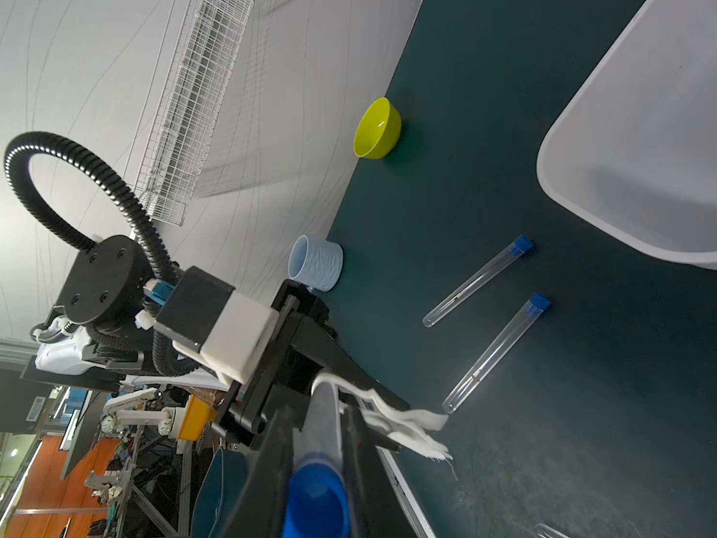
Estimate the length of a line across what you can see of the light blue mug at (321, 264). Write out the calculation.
Actual size ≈ 11.2 cm
Edge pixels: (290, 254), (340, 271)
Apparent size = √((340 - 290)² + (271 - 254)²) = 53 px
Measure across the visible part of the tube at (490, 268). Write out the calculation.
Actual size ≈ 16.0 cm
Edge pixels: (422, 323), (528, 239)
Apparent size = √((528 - 422)² + (323 - 239)²) = 135 px
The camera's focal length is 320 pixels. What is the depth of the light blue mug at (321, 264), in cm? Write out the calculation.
Distance from the camera = focal length · actual size / apparent size = 320 · 11.2 / 53 = 67.6 cm
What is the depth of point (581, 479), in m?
0.254
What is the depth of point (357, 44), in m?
0.698
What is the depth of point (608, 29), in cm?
33.6
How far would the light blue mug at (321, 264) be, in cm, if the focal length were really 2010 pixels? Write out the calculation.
Distance from the camera = focal length · actual size / apparent size = 2010 · 11.2 / 53 = 424.8 cm
